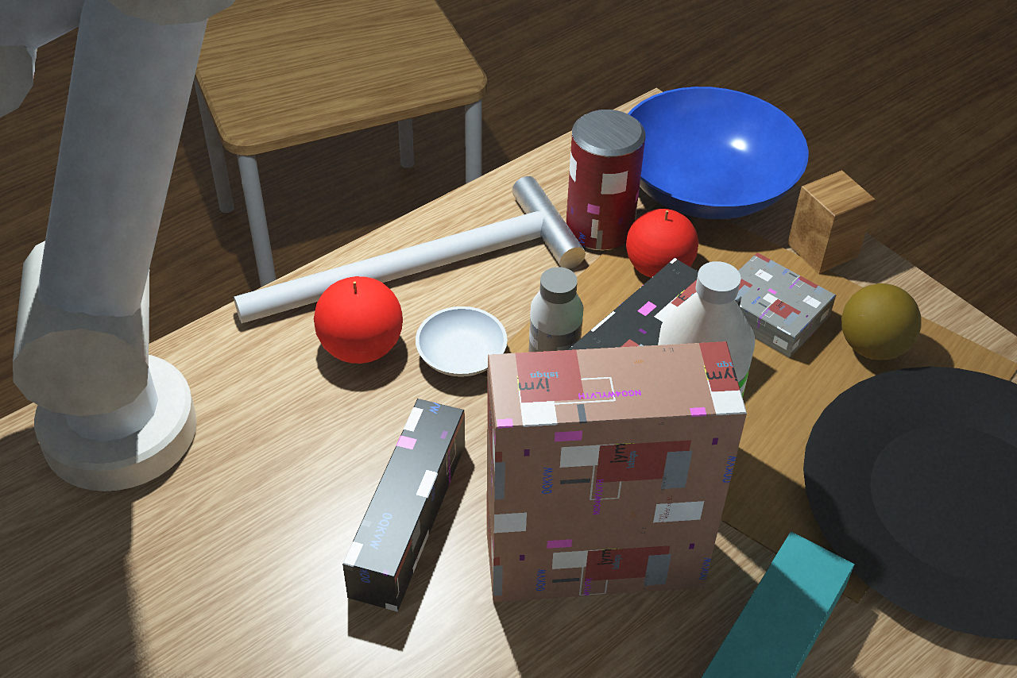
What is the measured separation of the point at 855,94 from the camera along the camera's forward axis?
9.176 feet

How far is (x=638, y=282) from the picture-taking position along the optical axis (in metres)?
1.17

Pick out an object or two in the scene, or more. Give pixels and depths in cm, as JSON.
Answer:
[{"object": "box", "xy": [608, 468], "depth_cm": 82.8}, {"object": "can", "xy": [604, 178], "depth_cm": 112.8}]

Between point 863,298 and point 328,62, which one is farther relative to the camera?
point 328,62

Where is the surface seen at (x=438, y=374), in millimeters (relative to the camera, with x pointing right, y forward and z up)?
(-60, 1092, -31)

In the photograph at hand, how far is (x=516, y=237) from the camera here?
3.898 ft

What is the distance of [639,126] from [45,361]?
0.55 meters

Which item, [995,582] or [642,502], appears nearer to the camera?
[642,502]

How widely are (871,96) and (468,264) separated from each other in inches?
73.88

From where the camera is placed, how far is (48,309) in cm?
89.3

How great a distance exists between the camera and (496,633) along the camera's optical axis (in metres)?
0.92

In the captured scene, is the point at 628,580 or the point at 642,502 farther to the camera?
the point at 628,580

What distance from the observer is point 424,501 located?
0.94 meters

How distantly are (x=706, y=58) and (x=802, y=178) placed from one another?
17.59 inches

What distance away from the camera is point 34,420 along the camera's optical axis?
1010mm

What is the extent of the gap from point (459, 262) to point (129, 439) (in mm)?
353

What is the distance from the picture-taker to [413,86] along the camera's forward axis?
6.646 ft

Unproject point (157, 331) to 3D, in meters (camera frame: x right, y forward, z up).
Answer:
(-0.635, 2.279, 0.014)
